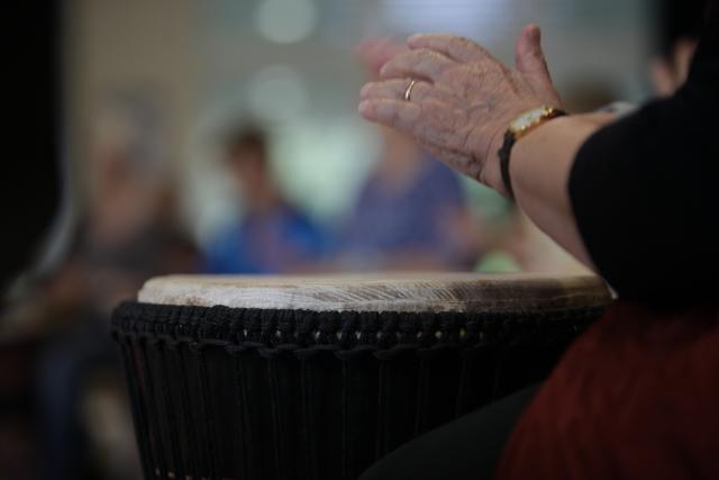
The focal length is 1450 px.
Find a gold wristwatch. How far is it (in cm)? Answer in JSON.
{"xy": [520, 132], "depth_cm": 92.1}
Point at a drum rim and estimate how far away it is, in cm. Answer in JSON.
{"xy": [380, 293], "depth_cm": 105.4}
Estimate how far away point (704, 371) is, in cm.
83.9
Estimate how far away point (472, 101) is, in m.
0.960
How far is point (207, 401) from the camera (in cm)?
109.9
